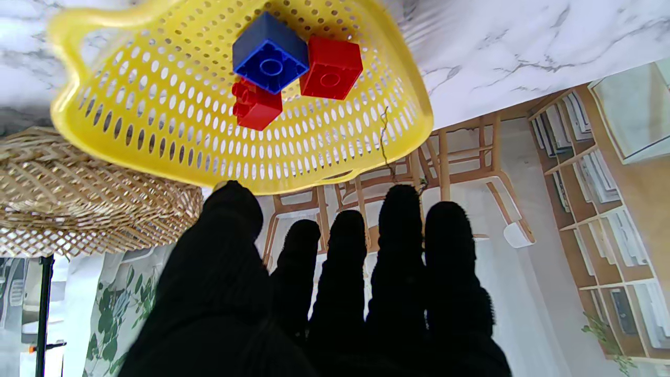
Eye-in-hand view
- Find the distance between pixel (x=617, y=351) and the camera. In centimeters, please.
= 46.4
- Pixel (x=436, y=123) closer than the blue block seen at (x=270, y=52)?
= No
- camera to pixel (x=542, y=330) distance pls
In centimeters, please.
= 49.2
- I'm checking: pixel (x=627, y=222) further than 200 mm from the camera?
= Yes
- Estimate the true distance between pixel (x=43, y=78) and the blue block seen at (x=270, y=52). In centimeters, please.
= 15.9
